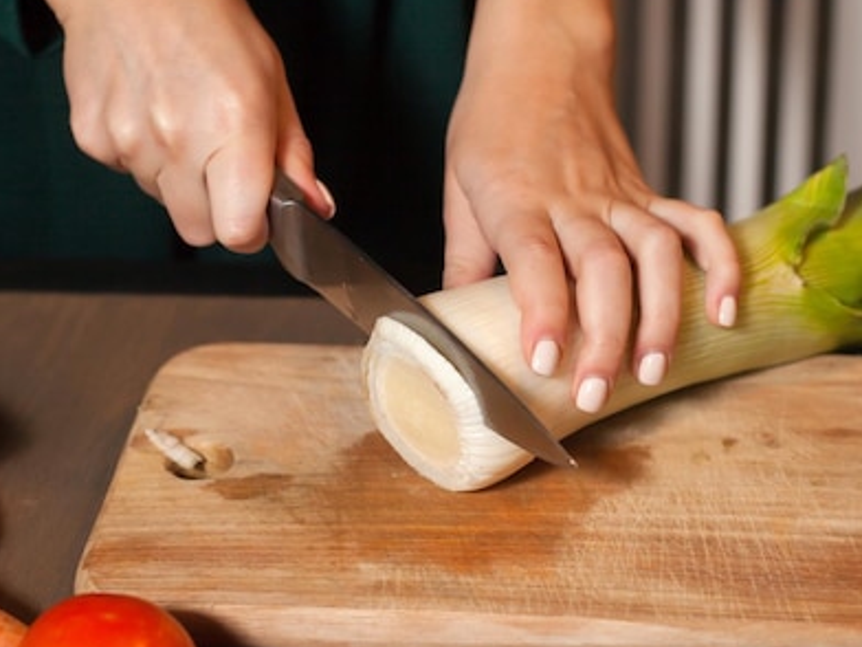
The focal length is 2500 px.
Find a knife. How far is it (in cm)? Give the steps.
Location: (396, 302)
Edges: (269, 205), (570, 465)
Size in pixels = √((570 − 269)² + (465 − 205)²) = 398 px
Physical size ≈ 14.9 cm
Distance = focal length × physical size ÷ size in pixels = 2500 × 14.9 ÷ 398 = 93.6 cm
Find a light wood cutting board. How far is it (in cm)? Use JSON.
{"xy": [544, 542], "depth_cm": 89.8}
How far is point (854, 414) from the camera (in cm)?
97.2
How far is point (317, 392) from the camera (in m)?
0.999
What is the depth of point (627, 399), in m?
0.965
